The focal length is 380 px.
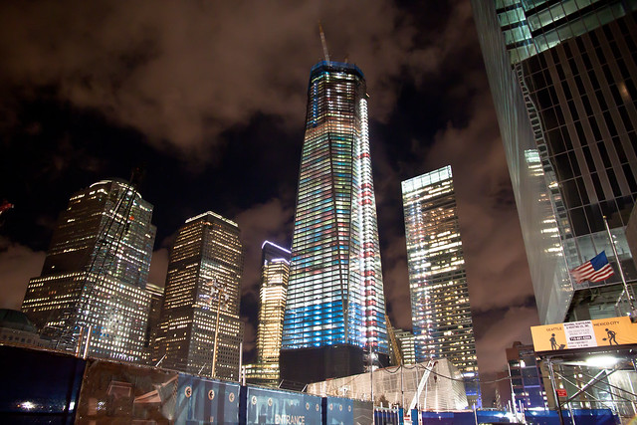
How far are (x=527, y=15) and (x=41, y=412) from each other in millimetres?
62457

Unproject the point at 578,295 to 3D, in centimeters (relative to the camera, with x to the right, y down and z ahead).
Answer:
(2576, 818, 3803)

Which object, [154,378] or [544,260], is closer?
[154,378]

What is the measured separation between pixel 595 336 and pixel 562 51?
1618 inches

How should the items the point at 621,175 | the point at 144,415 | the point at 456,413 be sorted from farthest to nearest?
the point at 456,413
the point at 621,175
the point at 144,415

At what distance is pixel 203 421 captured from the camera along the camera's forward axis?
13516 mm

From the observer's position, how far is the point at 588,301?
38.5m

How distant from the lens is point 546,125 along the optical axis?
148ft

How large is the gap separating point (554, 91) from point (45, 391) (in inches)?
2147

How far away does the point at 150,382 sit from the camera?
12117mm

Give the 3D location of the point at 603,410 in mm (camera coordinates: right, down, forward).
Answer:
(29243, 20312, 39406)

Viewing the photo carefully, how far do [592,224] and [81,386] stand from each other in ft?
145

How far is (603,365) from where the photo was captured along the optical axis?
2627 cm

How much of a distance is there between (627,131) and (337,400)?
135 ft

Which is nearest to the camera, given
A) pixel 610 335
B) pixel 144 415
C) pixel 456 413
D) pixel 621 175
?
pixel 144 415

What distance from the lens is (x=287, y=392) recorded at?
735 inches

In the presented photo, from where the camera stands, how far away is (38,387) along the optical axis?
9469 mm

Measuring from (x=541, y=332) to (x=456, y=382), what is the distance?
65960 millimetres

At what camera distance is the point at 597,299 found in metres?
37.8

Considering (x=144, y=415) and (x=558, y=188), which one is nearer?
(x=144, y=415)

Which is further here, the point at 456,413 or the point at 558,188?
the point at 456,413

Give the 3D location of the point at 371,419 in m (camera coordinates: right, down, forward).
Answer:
(3.75, 14.58, 27.06)

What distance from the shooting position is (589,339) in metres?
20.6
